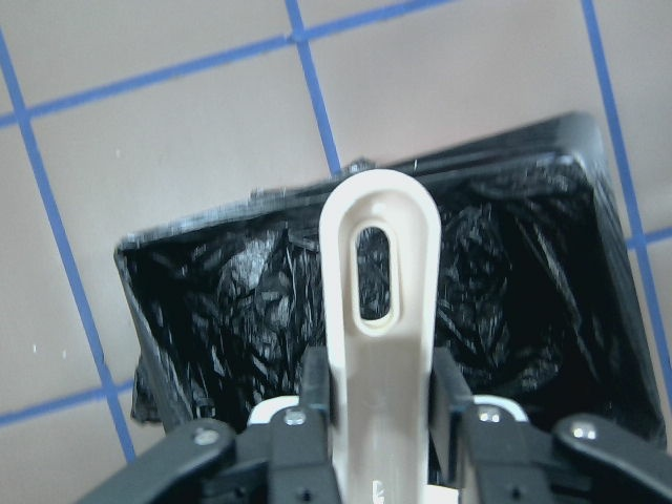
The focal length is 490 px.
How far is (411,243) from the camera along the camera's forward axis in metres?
0.138

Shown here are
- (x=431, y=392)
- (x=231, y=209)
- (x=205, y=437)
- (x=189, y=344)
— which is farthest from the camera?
(x=189, y=344)

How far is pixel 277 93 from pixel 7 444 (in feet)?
1.264

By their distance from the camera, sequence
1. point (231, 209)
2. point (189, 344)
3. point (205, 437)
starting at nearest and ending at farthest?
point (205, 437) → point (231, 209) → point (189, 344)

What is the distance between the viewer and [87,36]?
0.401 meters

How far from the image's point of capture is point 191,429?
4.03 inches

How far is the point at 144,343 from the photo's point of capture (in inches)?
12.26

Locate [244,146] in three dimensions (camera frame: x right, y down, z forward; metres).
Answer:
(-0.084, -0.087, 0.411)

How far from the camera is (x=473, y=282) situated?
0.394 metres

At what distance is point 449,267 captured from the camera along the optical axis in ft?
1.297

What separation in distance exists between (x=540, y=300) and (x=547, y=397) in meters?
0.085

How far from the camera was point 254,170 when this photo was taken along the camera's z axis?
0.413 metres

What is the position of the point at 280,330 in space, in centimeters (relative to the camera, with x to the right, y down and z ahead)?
(-5.1, 6.4, 39.8)

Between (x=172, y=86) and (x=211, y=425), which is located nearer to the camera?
(x=211, y=425)

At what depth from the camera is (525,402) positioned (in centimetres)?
40.9

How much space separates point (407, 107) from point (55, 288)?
13.25 inches

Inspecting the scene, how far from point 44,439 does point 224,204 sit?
26.1cm

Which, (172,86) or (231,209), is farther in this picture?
(172,86)

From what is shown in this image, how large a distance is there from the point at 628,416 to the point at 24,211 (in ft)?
1.638

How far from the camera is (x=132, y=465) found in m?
0.093

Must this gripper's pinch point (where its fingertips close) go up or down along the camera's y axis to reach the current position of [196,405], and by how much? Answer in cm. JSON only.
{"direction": "down", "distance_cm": 6.4}

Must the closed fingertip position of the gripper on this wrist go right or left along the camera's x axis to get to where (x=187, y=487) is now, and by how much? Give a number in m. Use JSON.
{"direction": "left", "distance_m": 0.041}

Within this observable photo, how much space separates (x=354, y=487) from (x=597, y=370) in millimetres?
269

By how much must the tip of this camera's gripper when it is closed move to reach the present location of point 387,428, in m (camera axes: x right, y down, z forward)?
(0.003, 0.020, 0.002)

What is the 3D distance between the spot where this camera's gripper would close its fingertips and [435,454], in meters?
0.124

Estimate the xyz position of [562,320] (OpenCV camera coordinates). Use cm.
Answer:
(16.8, 5.4, 37.8)
